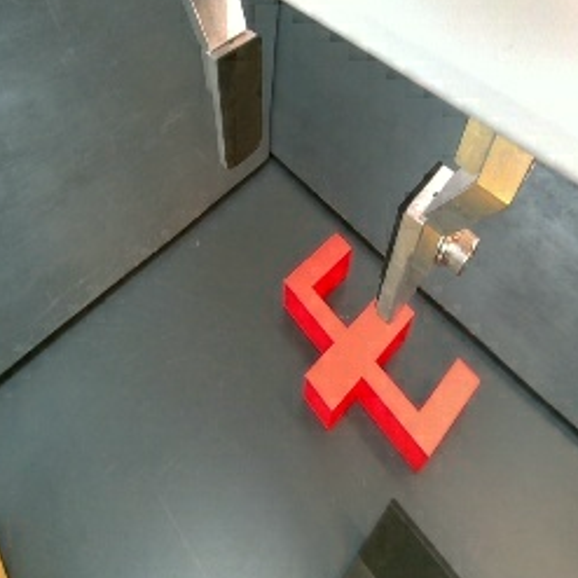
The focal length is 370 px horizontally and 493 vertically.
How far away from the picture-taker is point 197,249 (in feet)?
1.239

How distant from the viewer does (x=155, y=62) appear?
35.6 cm

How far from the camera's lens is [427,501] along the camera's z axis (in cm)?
27.0

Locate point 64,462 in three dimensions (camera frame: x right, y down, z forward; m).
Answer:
(-0.173, 0.100, 0.279)

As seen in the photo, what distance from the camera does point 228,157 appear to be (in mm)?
167

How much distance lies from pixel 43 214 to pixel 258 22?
272 millimetres

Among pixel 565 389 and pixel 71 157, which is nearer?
pixel 565 389

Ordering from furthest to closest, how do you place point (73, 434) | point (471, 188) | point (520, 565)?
1. point (73, 434)
2. point (520, 565)
3. point (471, 188)

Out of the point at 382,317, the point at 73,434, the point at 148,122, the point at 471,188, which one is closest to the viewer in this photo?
the point at 471,188

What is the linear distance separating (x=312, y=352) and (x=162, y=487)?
0.475ft

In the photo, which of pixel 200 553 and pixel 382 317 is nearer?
pixel 382 317

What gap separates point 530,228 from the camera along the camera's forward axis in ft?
0.994

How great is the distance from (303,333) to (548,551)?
215 millimetres

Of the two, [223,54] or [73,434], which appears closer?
[223,54]

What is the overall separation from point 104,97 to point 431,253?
33.1 centimetres

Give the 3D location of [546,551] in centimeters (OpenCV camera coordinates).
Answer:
(18.0, 13.7, 25.6)

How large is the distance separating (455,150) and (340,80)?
0.433 ft

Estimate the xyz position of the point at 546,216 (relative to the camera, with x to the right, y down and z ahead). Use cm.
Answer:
(20.9, -4.4, 29.7)

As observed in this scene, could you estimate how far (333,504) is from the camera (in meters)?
0.268

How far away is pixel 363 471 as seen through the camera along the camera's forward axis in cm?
27.9

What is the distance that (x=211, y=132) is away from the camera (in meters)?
0.392

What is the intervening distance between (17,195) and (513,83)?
0.360m

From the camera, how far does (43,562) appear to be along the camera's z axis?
24.8 cm
